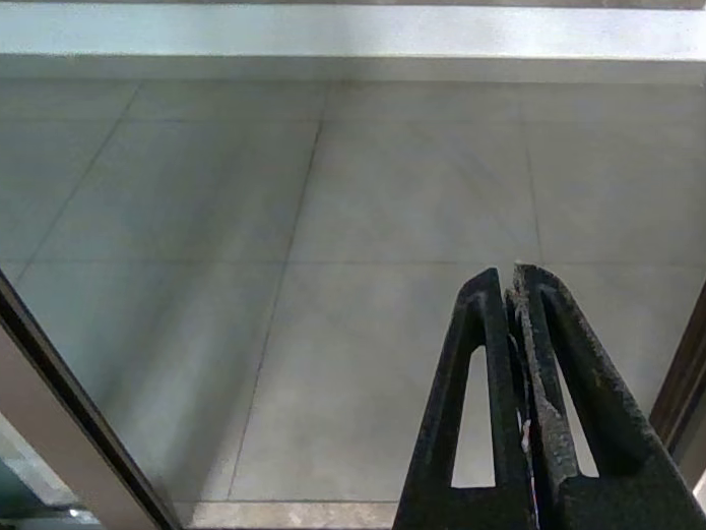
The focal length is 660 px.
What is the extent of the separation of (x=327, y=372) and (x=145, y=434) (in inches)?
13.42

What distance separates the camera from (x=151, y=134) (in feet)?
6.125

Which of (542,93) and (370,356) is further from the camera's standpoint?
(542,93)

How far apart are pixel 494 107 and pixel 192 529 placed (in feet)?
4.358

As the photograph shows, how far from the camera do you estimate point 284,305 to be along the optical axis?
141.6cm

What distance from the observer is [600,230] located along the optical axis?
1.470 m

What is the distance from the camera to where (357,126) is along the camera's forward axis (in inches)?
71.97

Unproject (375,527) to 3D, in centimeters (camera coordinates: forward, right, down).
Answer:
(102.7, 3.6, 41.8)

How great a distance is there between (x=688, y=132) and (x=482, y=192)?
0.622 m

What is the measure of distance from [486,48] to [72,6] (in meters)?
1.156

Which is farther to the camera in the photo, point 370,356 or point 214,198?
point 214,198

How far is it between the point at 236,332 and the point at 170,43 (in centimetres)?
105.1

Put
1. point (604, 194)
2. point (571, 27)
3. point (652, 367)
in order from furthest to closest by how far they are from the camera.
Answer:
1. point (571, 27)
2. point (604, 194)
3. point (652, 367)

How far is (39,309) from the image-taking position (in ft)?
4.821

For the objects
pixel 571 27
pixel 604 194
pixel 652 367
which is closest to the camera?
pixel 652 367

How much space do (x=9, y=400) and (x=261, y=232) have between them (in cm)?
82.4

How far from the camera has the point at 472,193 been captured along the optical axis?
160.6cm

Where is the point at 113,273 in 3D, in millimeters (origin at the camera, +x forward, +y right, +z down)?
(1526, -513, 21)

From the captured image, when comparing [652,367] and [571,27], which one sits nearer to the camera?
[652,367]

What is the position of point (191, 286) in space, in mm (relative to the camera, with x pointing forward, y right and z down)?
(1481, -339, 48)

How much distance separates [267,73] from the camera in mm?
2025

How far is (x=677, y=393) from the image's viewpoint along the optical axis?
0.693 meters

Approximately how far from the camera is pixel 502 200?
5.178ft
